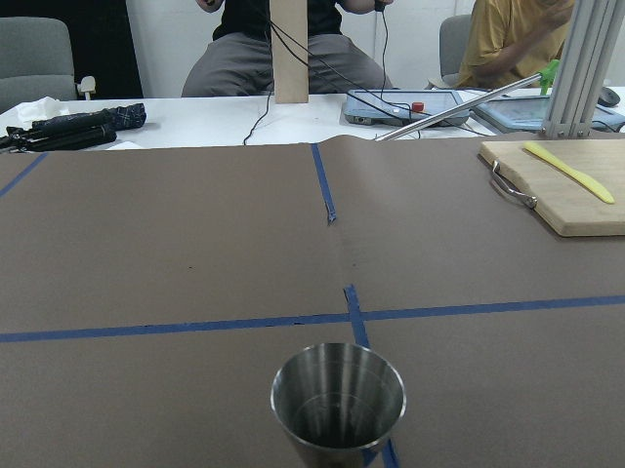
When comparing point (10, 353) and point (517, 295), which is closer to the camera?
point (10, 353)

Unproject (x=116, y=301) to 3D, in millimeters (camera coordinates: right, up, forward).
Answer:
(-168, -56, 389)

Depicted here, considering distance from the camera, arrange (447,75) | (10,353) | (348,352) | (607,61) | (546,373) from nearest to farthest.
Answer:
(348,352) < (546,373) < (10,353) < (607,61) < (447,75)

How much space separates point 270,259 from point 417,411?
20.4 centimetres

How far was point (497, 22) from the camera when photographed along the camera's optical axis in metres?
1.628

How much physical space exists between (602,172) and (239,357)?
0.502 meters

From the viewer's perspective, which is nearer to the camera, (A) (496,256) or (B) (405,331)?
(B) (405,331)

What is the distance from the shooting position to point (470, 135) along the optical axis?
1.036m

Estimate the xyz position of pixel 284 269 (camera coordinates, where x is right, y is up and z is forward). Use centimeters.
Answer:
(-2.7, -3.1, 42.7)

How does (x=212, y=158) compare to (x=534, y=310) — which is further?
(x=212, y=158)

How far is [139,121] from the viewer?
3.533 feet

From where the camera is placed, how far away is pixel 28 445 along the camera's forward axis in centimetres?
27.5

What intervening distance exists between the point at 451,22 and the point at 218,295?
6.746 ft

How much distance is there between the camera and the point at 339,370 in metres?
0.184

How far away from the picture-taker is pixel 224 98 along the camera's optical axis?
4.323 ft

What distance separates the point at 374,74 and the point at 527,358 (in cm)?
123.9

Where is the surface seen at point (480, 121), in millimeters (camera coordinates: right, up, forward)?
(410, 282, 1110)

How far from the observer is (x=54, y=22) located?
2.038 metres

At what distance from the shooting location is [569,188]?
1.714 feet

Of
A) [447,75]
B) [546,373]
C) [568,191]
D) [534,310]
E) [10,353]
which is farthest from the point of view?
[447,75]

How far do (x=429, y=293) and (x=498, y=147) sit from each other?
33.5 cm

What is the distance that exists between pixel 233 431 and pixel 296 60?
1.099 m

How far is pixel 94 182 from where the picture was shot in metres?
0.591
